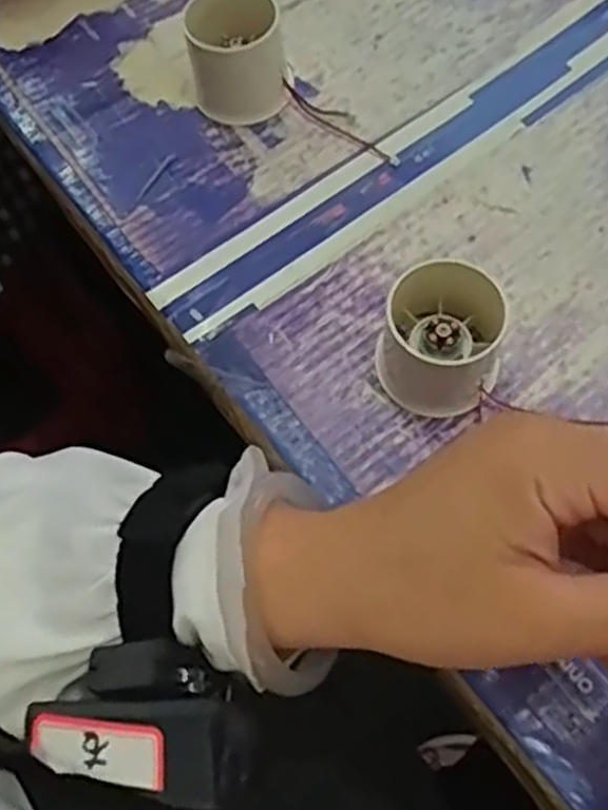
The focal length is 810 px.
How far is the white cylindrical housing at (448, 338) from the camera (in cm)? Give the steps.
Opposite edges: (440, 259), (440, 419)
Physical span ≈ 7.1 cm
Span in the image = 419 - 259 = 160 px
Distance from the camera = focal length × physical span / span in the image = 810 × 7.1 / 160 = 35.9 cm
